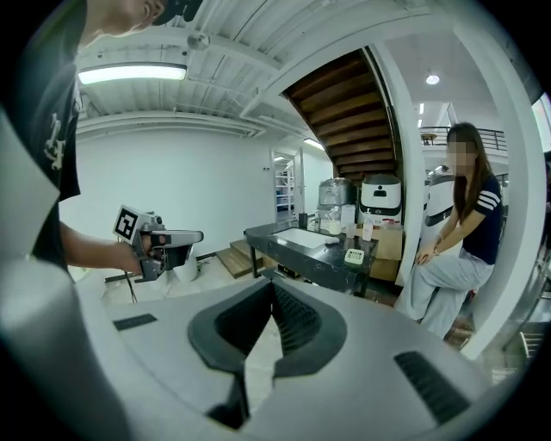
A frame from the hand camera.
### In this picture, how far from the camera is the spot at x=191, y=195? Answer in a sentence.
Relative to the camera, the spot at x=191, y=195 sits at a depth of 2.16 m.

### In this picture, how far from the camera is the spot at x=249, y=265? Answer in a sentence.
Relative to the camera, the spot at x=249, y=265 sits at a depth of 1.99 m.

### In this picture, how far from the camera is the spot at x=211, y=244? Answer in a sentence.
Relative to the camera, the spot at x=211, y=244 sits at a depth of 2.47 m.

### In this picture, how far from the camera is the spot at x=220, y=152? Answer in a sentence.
Relative to the camera, the spot at x=220, y=152 sits at a depth of 2.42 m.

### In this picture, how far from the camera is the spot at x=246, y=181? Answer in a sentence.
Relative to the camera, the spot at x=246, y=181 sits at a depth of 2.87 m.

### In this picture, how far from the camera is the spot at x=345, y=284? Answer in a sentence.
Relative to the camera, the spot at x=345, y=284 sits at a depth of 0.50 m.

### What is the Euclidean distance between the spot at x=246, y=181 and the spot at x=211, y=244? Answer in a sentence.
The segment joining the spot at x=246, y=181 and the spot at x=211, y=244 has a length of 1.57 m.

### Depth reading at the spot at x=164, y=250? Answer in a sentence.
The camera sees the spot at x=164, y=250 at a depth of 0.23 m.

